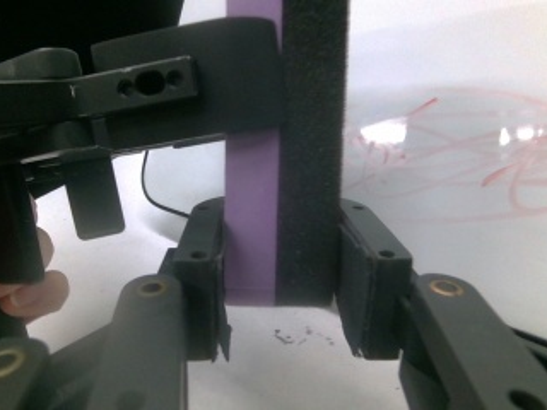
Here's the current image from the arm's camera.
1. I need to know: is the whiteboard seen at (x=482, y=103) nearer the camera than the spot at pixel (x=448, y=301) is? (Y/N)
N
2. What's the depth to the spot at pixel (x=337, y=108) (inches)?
The depth is 3.0 in.
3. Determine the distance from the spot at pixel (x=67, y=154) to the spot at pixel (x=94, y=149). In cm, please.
Roughly 1.1 cm in a straight line.
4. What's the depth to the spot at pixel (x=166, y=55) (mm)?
The camera is 74 mm from the spot at pixel (x=166, y=55).
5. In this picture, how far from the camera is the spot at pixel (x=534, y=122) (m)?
Roughly 0.144 m from the viewpoint.
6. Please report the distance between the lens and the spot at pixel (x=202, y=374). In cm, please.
That's 17.8 cm.
